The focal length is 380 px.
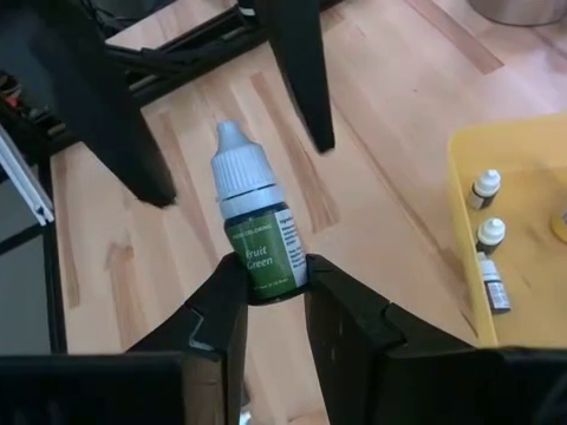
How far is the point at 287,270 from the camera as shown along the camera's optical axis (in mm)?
94

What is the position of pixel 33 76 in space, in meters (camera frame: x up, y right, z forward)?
(0.031, -0.057, 0.081)

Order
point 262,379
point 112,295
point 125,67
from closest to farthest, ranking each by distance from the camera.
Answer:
point 262,379
point 112,295
point 125,67

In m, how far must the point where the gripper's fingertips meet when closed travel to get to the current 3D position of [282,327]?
0.253

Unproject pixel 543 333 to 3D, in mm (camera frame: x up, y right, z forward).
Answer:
(-91, 194, 307)

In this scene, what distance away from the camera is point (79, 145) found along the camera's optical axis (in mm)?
510

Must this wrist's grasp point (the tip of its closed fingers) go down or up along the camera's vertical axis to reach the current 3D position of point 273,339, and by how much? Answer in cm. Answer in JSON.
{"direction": "down", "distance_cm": 9.6}

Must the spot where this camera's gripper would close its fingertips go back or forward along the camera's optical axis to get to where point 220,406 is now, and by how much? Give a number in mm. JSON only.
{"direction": "back", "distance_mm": 54}

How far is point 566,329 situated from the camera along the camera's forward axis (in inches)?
11.99

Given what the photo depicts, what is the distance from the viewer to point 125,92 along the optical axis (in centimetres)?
10.6

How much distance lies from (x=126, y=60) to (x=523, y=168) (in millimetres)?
441

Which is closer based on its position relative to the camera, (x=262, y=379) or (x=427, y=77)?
(x=262, y=379)

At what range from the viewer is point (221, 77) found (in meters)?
0.503

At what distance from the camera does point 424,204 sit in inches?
14.53

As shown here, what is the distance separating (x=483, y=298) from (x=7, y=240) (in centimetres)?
187.8

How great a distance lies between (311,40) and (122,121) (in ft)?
0.158

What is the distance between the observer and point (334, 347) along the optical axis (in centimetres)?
8.8

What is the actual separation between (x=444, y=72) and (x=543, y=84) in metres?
0.090

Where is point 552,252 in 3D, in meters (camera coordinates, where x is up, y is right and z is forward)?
(-0.032, 0.215, 0.330)

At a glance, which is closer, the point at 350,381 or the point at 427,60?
the point at 350,381

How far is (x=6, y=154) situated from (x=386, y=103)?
1.491 feet

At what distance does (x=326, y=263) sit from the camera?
0.103m

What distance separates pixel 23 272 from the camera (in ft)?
4.861

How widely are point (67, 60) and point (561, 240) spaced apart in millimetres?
373

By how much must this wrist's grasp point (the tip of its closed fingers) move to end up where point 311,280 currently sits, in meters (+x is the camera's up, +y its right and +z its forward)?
(0.000, 0.007, -0.010)

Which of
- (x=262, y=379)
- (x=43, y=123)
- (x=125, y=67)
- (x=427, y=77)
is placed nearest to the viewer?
(x=262, y=379)

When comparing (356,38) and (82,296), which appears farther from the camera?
(356,38)
